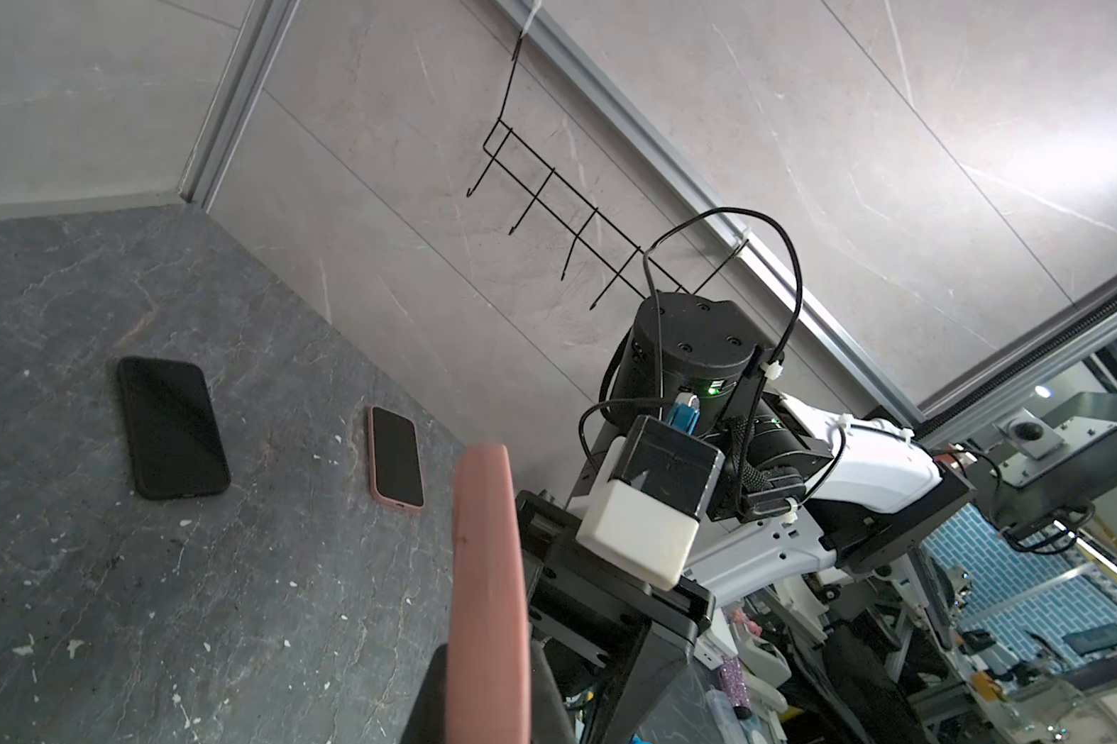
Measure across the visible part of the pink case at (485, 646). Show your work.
Actual size ≈ 1.1 cm
Edges: (448, 646), (528, 646)
Size in the image = 528 - 448 = 80 px
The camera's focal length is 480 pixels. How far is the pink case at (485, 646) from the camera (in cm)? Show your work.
Depth = focal length · actual size / size in the image = 480 · 1.1 / 80 = 6.6 cm
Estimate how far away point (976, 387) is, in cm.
63.5
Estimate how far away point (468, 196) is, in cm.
69.3
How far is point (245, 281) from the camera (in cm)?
67.7
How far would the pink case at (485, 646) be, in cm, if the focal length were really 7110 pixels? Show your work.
Depth = focal length · actual size / size in the image = 7110 · 1.1 / 80 = 97.8 cm
